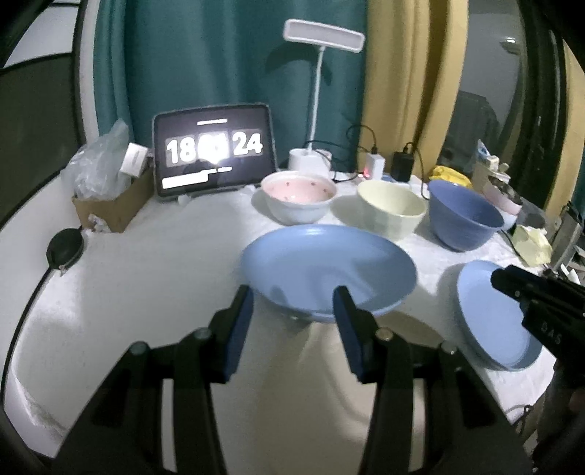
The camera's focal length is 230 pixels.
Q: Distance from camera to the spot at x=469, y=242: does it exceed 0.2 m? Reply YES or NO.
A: YES
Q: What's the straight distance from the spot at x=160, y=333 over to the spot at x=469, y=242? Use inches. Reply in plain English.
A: A straight line from the spot at x=160, y=333 to the spot at x=469, y=242 would be 17.4 in long.
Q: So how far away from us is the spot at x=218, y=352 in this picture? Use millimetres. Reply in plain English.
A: From where the picture was taken, the spot at x=218, y=352 is about 70 mm away.
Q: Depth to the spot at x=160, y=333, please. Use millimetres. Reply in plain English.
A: Looking through the camera, the spot at x=160, y=333 is about 187 mm away.
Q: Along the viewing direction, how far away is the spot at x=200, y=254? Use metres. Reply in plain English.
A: Seen from the camera, the spot at x=200, y=254 lies at a depth of 0.286 m.
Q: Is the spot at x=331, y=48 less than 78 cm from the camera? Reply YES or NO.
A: YES
